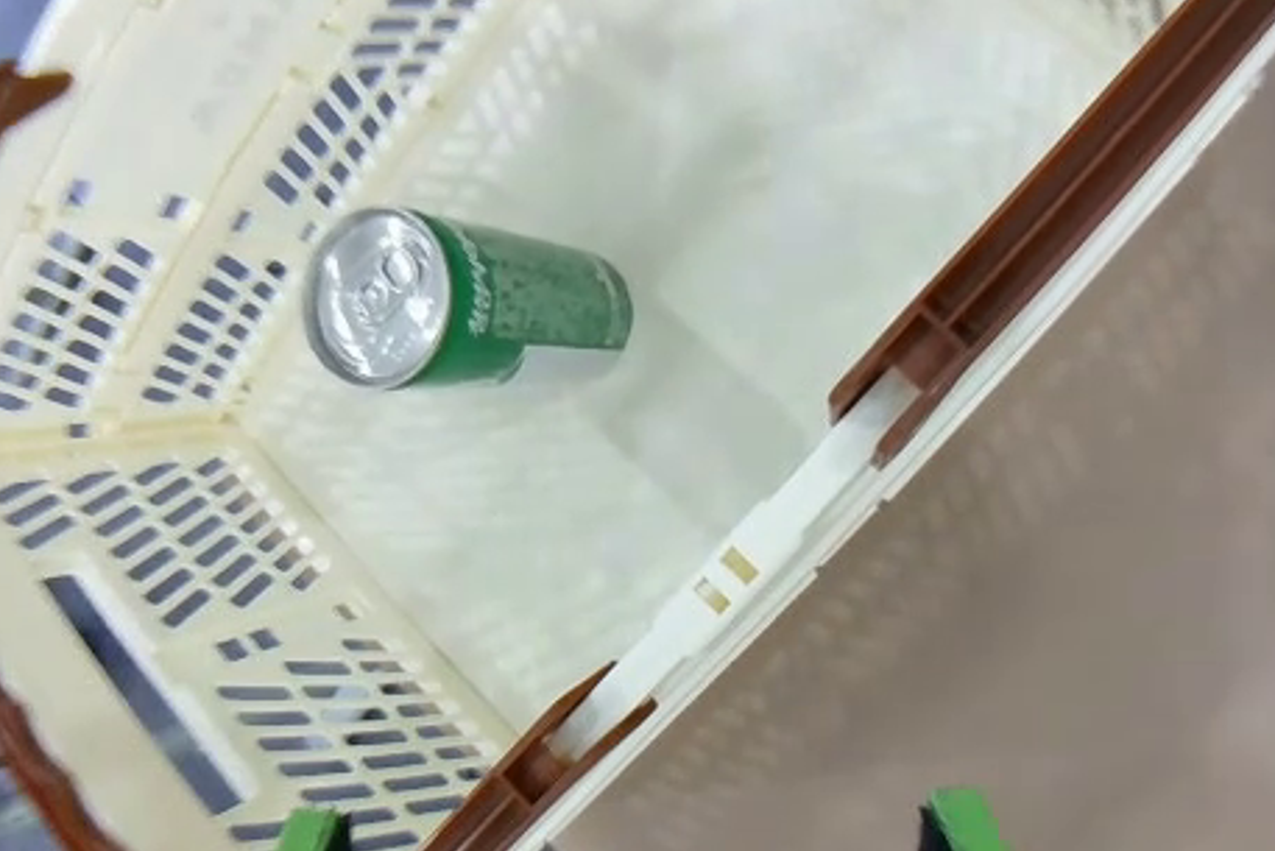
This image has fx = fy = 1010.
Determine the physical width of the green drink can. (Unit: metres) About 0.045 meters.
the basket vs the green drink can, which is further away The basket.
